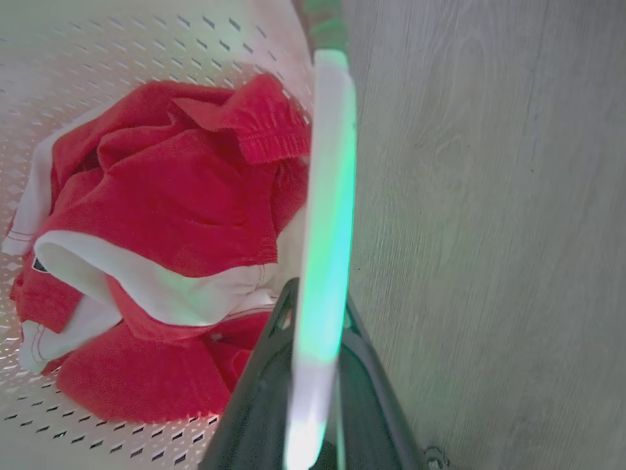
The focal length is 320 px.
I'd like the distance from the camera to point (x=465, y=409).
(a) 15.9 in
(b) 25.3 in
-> (a)
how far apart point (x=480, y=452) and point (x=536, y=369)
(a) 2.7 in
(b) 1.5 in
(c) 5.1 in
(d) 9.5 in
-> (c)
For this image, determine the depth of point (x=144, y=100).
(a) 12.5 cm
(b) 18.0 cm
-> (b)
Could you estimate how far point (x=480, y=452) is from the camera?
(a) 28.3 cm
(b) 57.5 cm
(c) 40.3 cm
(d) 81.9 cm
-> (c)
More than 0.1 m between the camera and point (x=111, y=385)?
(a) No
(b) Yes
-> (b)
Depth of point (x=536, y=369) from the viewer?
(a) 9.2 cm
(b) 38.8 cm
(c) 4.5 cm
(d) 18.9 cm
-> (b)
